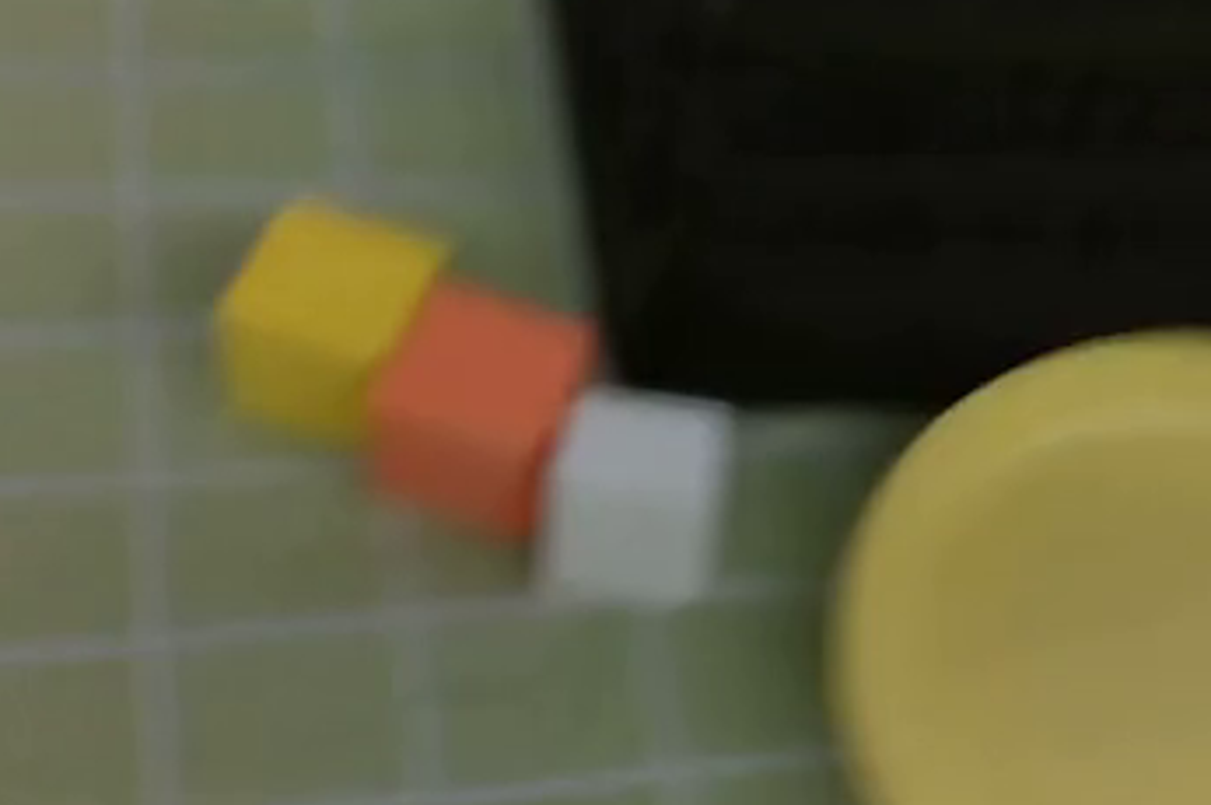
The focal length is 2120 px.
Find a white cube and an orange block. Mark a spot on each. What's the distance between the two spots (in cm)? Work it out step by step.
White cube: at (642, 463), depth ≈ 42.1 cm
Orange block: at (470, 400), depth ≈ 42.1 cm
Offset across the image ≈ 3.6 cm
Depth offset = 42.1 - 42.1 = 0.0 cm
Total distance = √(offset across the image² + depth offset²) = √(3.6² + 0.0²) = 3.6 cm
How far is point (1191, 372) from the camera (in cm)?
49.0
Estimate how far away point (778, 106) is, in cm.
50.2
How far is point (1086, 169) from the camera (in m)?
0.510
